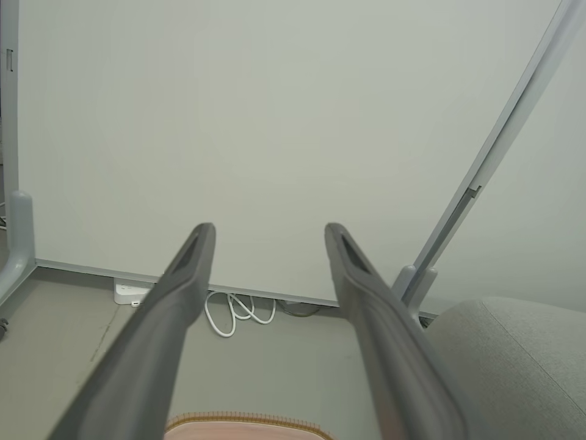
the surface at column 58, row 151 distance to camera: 55.1 centimetres
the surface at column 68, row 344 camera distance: 58.9 centimetres
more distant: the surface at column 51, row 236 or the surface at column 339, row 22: the surface at column 51, row 236
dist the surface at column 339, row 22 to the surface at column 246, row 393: 75.4 centimetres
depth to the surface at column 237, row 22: 50.6 centimetres
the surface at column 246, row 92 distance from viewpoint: 56.4 centimetres
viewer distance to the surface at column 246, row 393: 63.0 centimetres
